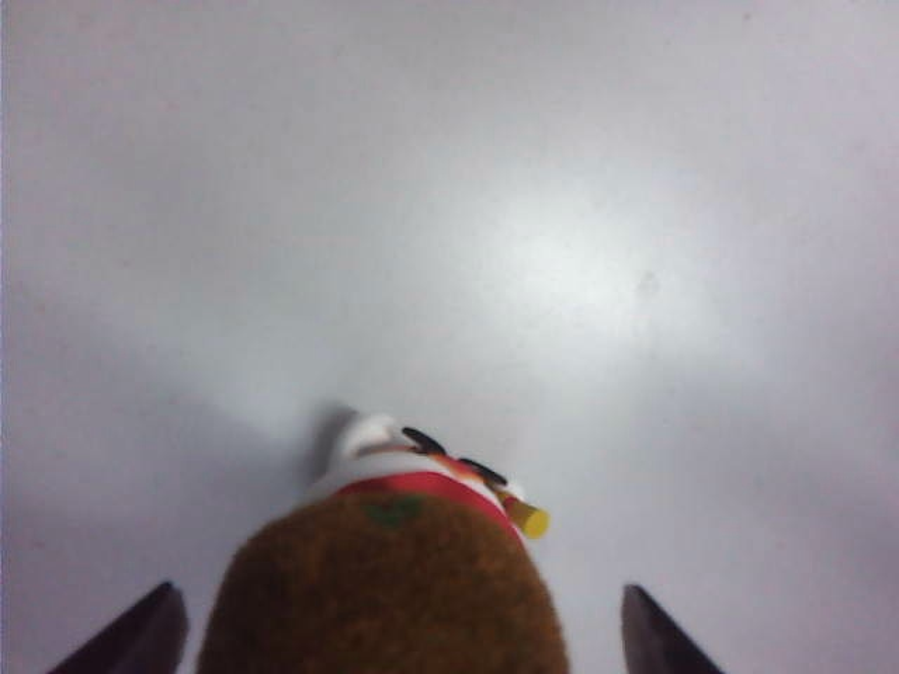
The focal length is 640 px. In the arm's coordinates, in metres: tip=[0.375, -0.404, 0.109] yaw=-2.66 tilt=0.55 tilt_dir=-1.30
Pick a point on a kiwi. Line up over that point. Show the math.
Kiwi: at (386, 591)
Going straight down, the gripper lands at: (399, 594)
Offset right in the image ≈ -0.003 m
Offset up in the image ≈ 0.008 m
Image right, in the arm's axes = (cos(yaw), sin(yaw)) = (cos(-2.66), sin(-2.66)) = (-0.886, -0.463)
Image up, in the arm's axes = (-sin(yaw), cos(yaw)) = (0.463, -0.886)
Move = offset right · image right + offset up · image up = -0.003 · (-0.886, -0.463) + 0.008 · (0.463, -0.886) = (0.006, -0.006) m
Target = tip + move = (0.375, -0.404) + (0.006, -0.006) = (0.381, -0.410) m
Length of the move = √(0.006² + (-0.006)²) = 0.008 m
Already lined up (within 0.02 m)? 0.008 < 0.02, so yes
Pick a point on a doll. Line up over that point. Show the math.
Doll: at (423, 471)
Going straight down, the gripper lands at: (399, 594)
Offset right in the image ≈ 0.006 m
Offset up in the image ≈ 0.011 m
Image right, in the arm's axes = (cos(yaw), sin(yaw)) = (cos(-2.66), sin(-2.66)) = (-0.886, -0.463)
Image up, in the arm's axes = (-sin(yaw), cos(yaw)) = (0.463, -0.886)
Move = offset right · image right + offset up · image up = 0.006 · (-0.886, -0.463) + 0.011 · (0.463, -0.886) = (0.000, -0.013) m
Target = tip + move = (0.375, -0.404) + (0.000, -0.013) = (0.375, -0.417) m
Length of the move = √(0.000² + (-0.013)²) = 0.013 m
Already lined up (within 0.02 m)? 0.013 < 0.02, so yes
